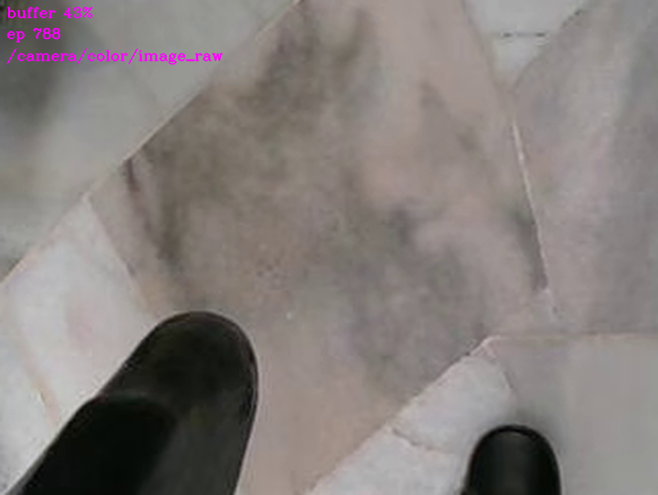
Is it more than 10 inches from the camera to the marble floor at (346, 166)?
yes
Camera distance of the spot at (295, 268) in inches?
About 26.3 inches.
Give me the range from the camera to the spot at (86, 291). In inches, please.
The spot at (86, 291) sits about 28.1 inches away.
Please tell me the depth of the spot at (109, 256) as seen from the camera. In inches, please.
About 28.0 inches.
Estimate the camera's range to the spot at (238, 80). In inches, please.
About 27.3 inches.
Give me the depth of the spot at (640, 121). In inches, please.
It's 24.0 inches away.
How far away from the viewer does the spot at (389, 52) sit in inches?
It's roughly 26.1 inches from the lens.
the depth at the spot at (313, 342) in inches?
Approximately 25.9 inches.
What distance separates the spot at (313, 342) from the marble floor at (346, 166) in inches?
About 5.6 inches.
